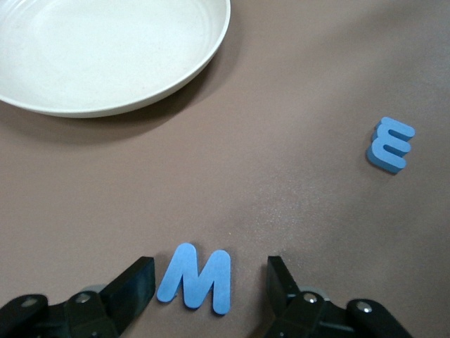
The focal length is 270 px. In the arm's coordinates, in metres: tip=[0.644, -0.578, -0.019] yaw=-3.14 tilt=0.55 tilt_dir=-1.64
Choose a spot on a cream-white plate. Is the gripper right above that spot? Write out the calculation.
Cream-white plate: at (79, 58)
Spot straight below the gripper: (210, 275)
Error right in the picture ≈ -0.105 m
Error up in the picture ≈ 0.159 m
Picture right, in the arm's axes = (cos(yaw), sin(yaw)) = (cos(-3.14), sin(-3.14)) = (-1.000, -0.002)
Picture up, in the arm's axes = (-sin(yaw), cos(yaw)) = (0.002, -1.000)
Move = error right × picture right + error up × picture up = -0.105 × (-1.000, -0.002) + 0.159 × (0.002, -1.000) = (0.105, -0.159) m
New position = tip + move = (0.644, -0.578) + (0.105, -0.159) = (0.749, -0.737) m
Length of the move = √(0.105² + (-0.159)²) = 0.191 m
Lined up (within 0.02 m)? 0.191 ≥ 0.02, so no
